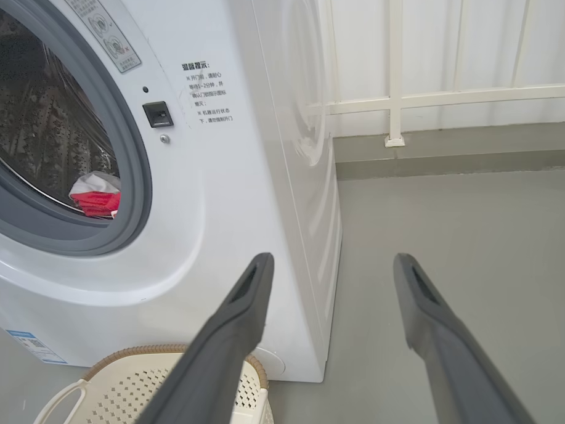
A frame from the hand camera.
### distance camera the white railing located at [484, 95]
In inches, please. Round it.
around 35 inches

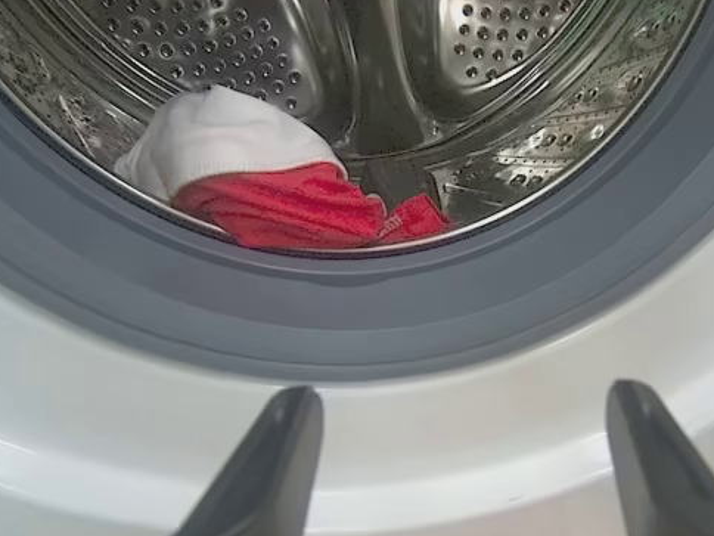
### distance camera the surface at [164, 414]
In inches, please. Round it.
around 11 inches

